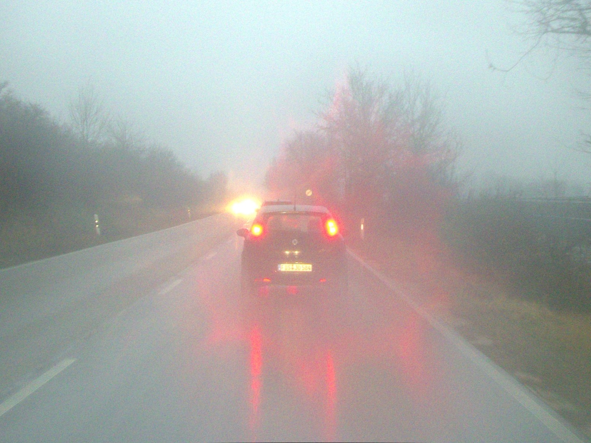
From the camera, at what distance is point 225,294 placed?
724 inches

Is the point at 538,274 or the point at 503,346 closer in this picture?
the point at 503,346

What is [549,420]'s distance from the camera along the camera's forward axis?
8.96m

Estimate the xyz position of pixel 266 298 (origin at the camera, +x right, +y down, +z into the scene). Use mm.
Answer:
(-418, 1125, 18591)

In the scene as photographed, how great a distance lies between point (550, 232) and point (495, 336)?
19.2 m

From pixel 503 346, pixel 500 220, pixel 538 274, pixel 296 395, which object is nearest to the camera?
pixel 503 346

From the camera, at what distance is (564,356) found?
12.0 metres

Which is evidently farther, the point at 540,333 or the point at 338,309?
the point at 338,309

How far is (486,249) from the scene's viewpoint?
35607 mm

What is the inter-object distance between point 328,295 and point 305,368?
1.14 metres

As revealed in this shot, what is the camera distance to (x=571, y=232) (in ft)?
107

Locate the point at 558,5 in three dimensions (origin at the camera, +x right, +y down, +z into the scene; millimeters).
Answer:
(5020, -4103, 24118)

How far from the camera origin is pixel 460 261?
40.3 m

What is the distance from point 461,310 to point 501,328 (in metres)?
2.31

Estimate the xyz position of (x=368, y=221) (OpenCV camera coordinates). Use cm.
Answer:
(266, -1, 4584)

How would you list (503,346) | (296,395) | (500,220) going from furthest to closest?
(500,220) > (296,395) > (503,346)

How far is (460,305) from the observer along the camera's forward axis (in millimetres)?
18109

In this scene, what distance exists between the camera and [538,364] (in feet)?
39.0

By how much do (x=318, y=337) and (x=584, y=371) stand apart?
767cm

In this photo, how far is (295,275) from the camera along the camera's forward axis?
18.6 metres

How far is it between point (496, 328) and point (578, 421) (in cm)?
622

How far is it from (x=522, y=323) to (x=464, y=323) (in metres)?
1.38
